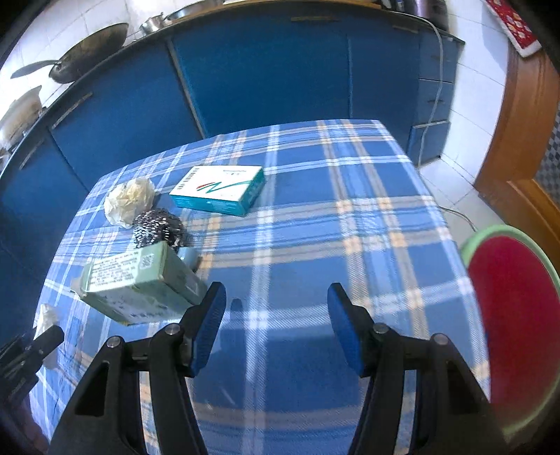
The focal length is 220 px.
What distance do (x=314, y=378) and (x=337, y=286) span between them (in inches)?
2.20

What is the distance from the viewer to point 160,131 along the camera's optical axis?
432 mm

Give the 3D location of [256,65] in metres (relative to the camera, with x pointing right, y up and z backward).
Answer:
(-0.053, 0.401, -0.404)

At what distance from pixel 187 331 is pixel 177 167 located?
258 millimetres

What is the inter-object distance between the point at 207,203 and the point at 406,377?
0.20 meters

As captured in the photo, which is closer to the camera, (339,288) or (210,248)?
(339,288)

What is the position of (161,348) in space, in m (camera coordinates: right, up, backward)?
(-0.043, -0.043, -0.062)

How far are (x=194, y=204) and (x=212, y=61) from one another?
40.3 cm

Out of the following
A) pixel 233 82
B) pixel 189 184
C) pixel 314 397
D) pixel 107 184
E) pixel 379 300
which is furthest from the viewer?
pixel 233 82

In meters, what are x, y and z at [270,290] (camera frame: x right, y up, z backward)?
(-0.005, -0.040, -0.141)

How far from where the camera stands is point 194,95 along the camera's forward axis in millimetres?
402

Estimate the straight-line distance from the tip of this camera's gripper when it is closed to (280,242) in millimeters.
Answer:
44

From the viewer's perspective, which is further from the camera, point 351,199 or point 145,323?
point 351,199

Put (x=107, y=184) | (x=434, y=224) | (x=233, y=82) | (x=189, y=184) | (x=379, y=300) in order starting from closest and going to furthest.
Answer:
(x=379, y=300) < (x=434, y=224) < (x=189, y=184) < (x=107, y=184) < (x=233, y=82)

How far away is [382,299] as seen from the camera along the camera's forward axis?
121mm

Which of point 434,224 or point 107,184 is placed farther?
point 107,184

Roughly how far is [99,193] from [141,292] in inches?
13.75

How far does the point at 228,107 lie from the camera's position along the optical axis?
0.46 m

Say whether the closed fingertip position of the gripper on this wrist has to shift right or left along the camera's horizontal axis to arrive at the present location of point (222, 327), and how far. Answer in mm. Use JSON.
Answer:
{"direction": "left", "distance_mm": 38}

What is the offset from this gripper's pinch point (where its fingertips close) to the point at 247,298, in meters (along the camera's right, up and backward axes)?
(-0.022, -0.009, -0.011)

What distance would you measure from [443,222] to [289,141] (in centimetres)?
19.7

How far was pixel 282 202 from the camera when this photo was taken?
7.44 inches

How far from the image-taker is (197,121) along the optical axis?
1.508 ft

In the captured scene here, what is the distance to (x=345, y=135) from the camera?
0.24m

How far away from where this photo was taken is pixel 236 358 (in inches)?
4.53

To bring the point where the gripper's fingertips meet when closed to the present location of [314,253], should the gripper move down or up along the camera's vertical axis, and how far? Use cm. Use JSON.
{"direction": "up", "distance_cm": 2.1}

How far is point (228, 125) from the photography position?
1.640 feet
